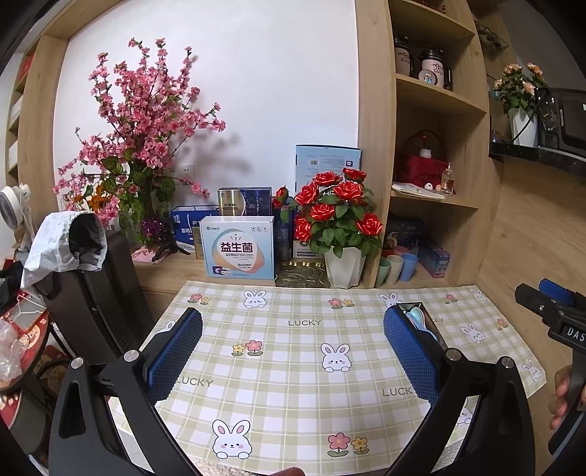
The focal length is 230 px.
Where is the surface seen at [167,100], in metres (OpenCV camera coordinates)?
(-0.579, -0.668, 0.775)

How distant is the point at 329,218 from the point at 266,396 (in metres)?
0.471

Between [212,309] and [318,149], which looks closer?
[212,309]

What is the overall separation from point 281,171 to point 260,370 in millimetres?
815

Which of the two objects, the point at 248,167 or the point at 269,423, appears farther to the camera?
the point at 248,167

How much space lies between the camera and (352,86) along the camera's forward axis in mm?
808

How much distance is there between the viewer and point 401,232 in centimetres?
97.3

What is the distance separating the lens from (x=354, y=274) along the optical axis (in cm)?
77.6

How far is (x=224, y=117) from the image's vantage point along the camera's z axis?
0.885 m

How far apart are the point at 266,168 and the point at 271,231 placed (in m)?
0.359

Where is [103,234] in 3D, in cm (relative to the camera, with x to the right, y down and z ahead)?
(-61.2, -2.9, 54.3)

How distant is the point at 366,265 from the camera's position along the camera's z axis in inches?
31.73

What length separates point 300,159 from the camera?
0.880 m

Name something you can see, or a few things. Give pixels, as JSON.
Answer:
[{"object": "black chair", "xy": [96, 293]}]

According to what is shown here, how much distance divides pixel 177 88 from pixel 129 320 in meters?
1.061

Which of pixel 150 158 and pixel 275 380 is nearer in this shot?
pixel 275 380

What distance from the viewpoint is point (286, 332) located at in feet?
1.902

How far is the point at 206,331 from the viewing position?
0.559 meters
